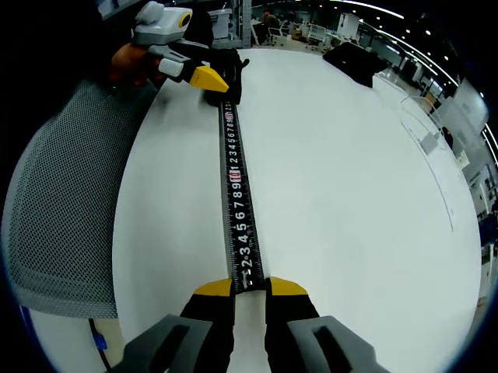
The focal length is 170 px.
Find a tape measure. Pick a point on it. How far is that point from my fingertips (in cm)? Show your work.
Where the fingertips would meet: pixel (255, 272), depth ≈ 12.5 cm
Tape measure: pixel (241, 235), depth ≈ 12.4 cm
Ahead = object depth − fingertip depth = 12.4 − 12.5 = -0.1 cm
Right of the fingertips ≈ -1.1 cm
Down from the fingertips ≈ -3.3 cm
Total distance = √(ahead² + right² + down²) = √((-0.1)² + (-1.1)² + (-3.3)²) = 3.5 cm
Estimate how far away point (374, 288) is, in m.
0.11
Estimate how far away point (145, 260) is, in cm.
12.6
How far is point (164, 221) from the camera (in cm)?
14.3
